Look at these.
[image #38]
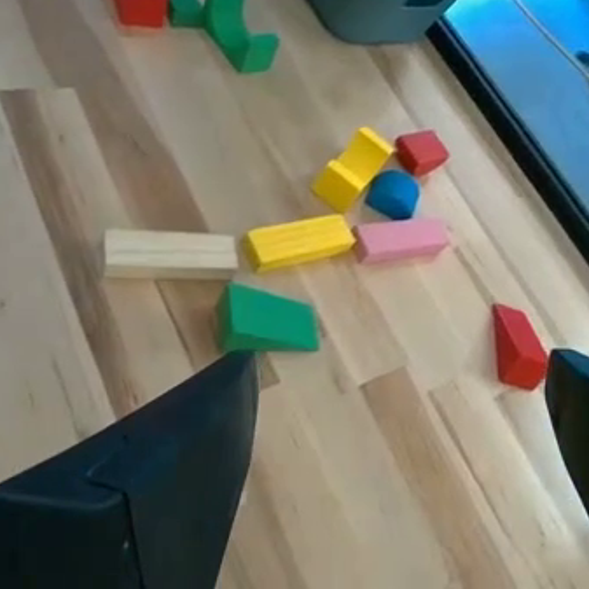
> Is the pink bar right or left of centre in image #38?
right
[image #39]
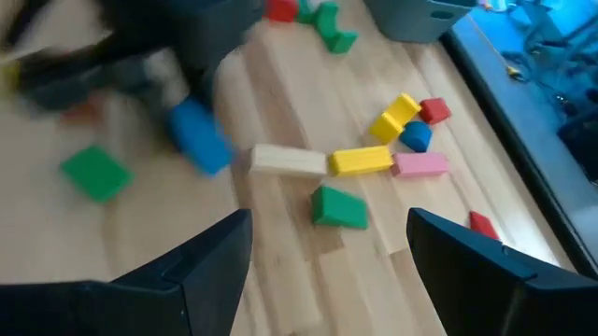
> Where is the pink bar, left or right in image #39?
right
